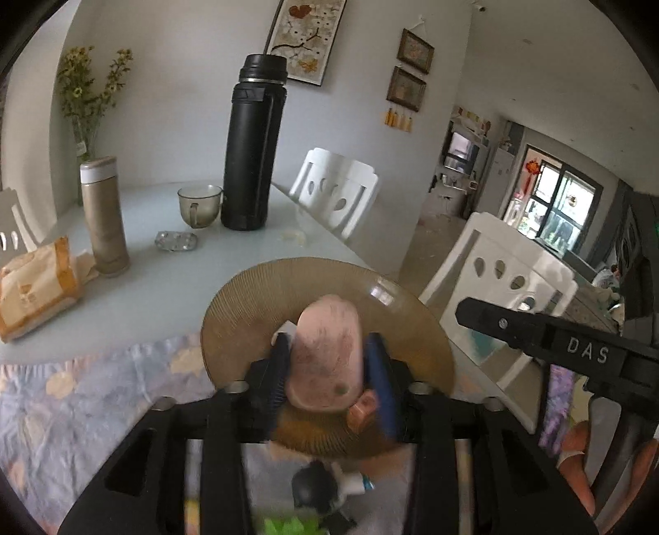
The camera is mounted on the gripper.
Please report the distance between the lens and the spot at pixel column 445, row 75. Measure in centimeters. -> 103.7 cm.
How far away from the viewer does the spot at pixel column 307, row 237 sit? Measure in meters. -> 0.583 m.
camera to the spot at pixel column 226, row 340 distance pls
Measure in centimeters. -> 24.1 cm.
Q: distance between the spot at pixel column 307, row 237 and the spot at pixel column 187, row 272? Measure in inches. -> 11.3 in.
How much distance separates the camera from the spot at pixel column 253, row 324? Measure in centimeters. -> 29.2 cm.
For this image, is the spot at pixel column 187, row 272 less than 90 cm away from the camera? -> Yep.
